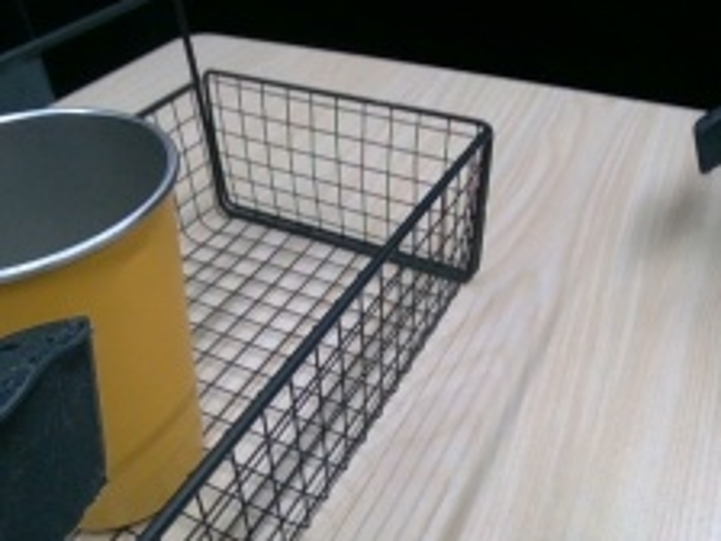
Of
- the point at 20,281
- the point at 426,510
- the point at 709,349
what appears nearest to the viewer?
the point at 20,281

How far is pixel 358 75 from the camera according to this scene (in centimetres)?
52.9

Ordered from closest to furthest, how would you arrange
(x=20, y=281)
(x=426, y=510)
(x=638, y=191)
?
(x=20, y=281) < (x=426, y=510) < (x=638, y=191)

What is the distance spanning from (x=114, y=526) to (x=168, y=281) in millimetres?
94

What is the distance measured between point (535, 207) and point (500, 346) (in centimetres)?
11.2

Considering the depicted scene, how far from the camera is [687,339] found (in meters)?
0.291

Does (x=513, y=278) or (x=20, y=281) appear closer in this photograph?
(x=20, y=281)

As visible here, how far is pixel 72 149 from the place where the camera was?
21.6 cm

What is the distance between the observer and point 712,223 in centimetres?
35.8

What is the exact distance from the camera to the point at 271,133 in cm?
45.8

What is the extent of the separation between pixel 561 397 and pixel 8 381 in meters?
0.234

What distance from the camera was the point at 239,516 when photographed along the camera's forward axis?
0.228 metres

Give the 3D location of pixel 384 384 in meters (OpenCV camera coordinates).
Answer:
(0.010, 0.046, 0.278)

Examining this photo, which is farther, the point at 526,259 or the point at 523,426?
the point at 526,259

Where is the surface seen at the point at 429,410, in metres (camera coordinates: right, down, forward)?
(0.027, 0.054, 0.266)

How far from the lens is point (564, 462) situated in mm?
245

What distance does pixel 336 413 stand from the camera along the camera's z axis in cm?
26.1

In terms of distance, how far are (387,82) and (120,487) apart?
14.90 inches

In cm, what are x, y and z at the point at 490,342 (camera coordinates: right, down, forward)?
(5.5, 3.1, 29.5)

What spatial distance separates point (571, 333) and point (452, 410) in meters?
0.069

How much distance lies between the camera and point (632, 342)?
0.292 m

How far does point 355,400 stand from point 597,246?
0.155 metres
